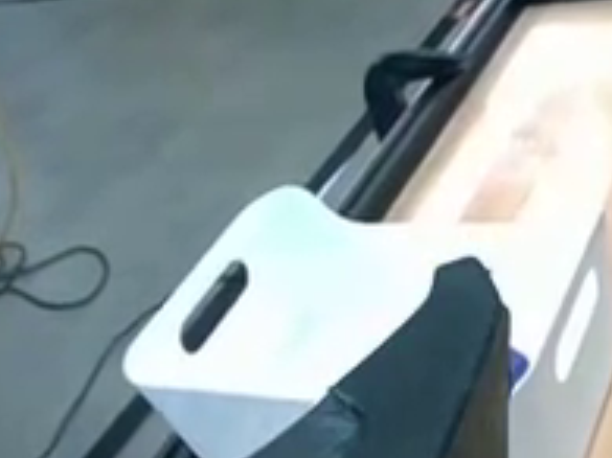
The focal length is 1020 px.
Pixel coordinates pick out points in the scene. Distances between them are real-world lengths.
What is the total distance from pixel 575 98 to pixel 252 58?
2.674 meters

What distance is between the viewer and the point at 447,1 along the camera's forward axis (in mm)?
3066

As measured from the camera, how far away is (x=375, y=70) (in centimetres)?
73.5

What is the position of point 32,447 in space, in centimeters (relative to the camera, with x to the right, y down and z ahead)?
(-49.3, 40.3, 210.4)

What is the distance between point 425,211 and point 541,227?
0.159m

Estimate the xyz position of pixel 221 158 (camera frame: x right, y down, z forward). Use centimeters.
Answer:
(-20.9, -19.1, 278.2)

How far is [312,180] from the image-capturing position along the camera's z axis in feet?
8.194

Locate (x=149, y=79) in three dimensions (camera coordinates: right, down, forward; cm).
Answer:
(-48.8, -48.9, 343.4)

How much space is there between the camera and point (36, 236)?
2.833 m

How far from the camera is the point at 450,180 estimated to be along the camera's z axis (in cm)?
64.2

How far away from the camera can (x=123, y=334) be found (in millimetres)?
2289

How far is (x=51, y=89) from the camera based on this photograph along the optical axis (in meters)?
3.665

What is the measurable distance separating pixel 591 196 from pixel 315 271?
16.3 centimetres

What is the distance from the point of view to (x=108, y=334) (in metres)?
2.317

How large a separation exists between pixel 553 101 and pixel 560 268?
9.57 inches

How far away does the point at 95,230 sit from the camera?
2720 millimetres
